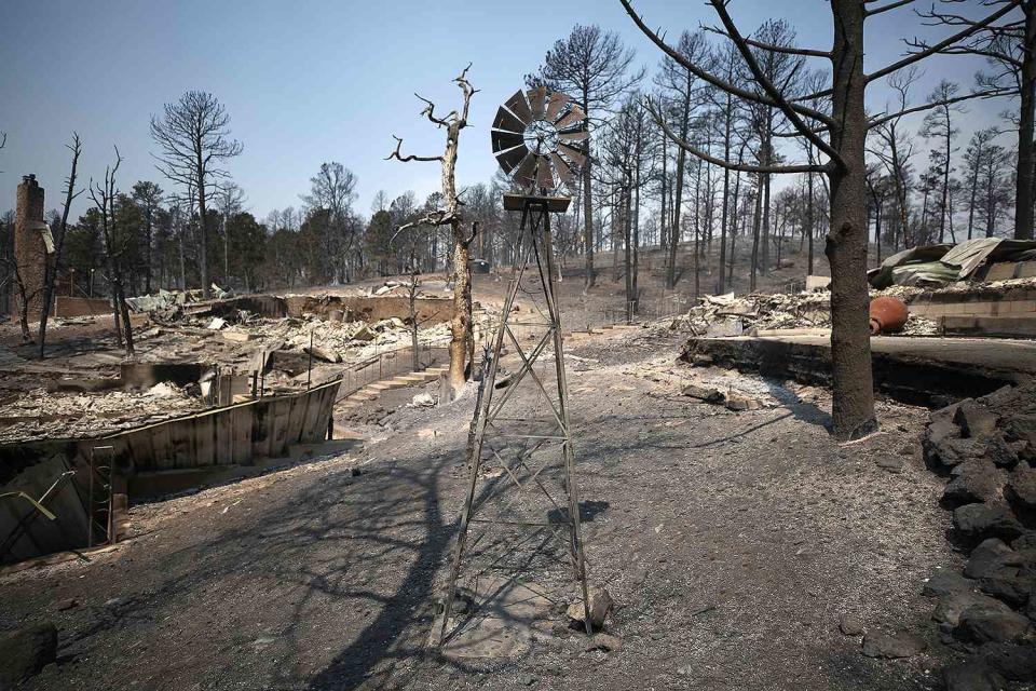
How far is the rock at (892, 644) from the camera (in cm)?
309.4
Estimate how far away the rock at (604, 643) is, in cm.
389.1
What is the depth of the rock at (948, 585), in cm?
345.3
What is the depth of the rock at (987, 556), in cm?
340.2
